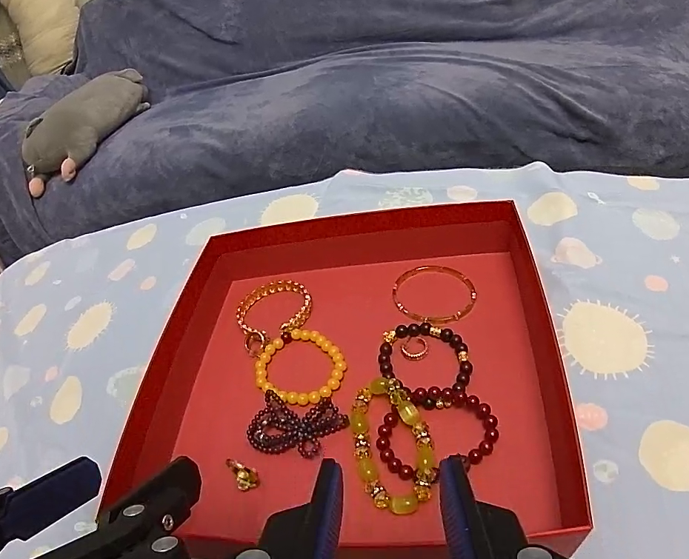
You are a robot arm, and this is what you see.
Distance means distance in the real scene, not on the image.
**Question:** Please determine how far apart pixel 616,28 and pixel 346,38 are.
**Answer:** ~27.4 in

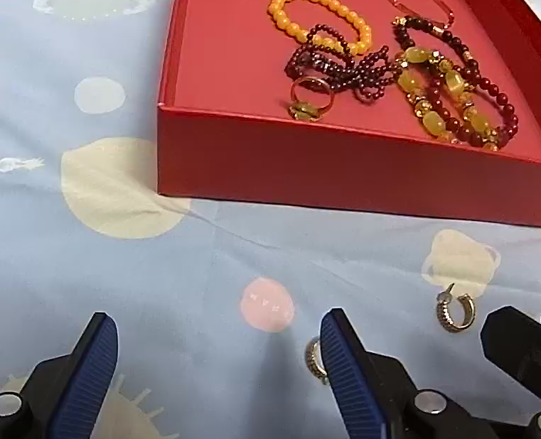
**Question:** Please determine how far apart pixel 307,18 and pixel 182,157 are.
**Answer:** ~6.1 in

